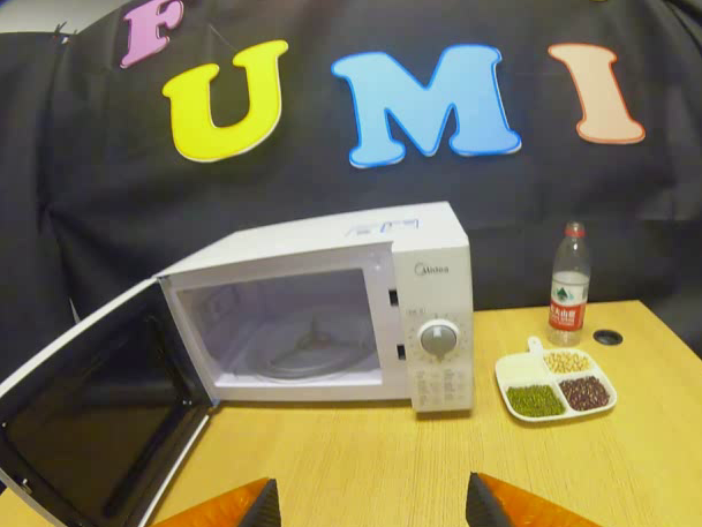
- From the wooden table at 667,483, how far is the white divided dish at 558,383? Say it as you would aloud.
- two hundred thirty-five millimetres
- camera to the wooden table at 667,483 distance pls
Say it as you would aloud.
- two hundred sixteen millimetres
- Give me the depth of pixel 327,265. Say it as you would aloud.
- four hundred twenty-one millimetres
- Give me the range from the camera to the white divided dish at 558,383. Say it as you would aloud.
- four hundred thirty-six millimetres
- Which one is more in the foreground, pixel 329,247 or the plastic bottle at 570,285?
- pixel 329,247
